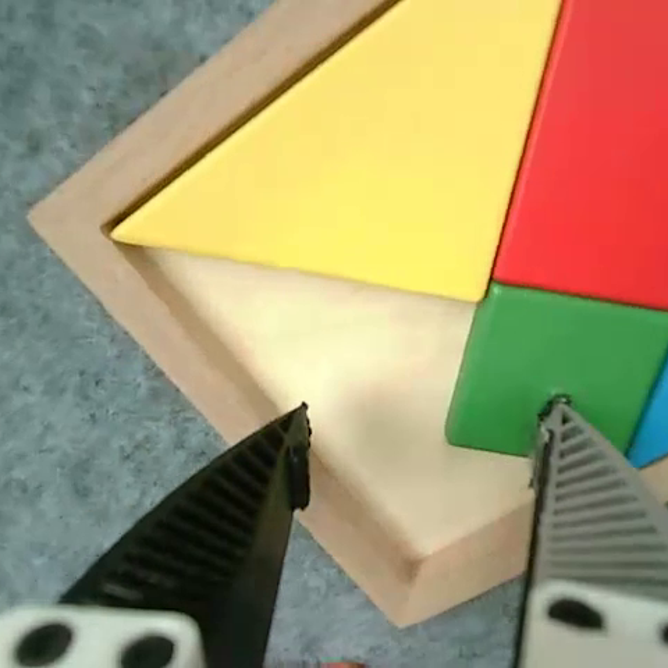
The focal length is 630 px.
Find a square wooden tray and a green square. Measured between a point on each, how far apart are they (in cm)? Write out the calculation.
Square wooden tray: pixel (422, 518), depth ~ 14.3 cm
Green square: pixel (540, 344), depth ~ 11.7 cm
Offset across the image ~ 4.4 cm
Depth offset = 14.3 - 11.7 = 2.6 cm
Straight-line distance = sqrt(offset across the image**2 + depth offset**2) = sqrt(4.4**2 + 2.6**2) = 5.1 cm
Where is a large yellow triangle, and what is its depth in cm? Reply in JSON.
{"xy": [373, 177], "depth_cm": 10.7}
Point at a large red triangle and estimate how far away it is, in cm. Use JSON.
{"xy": [651, 202], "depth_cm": 10.6}
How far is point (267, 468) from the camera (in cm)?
11.0
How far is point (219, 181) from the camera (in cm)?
10.8
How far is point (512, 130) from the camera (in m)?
0.103
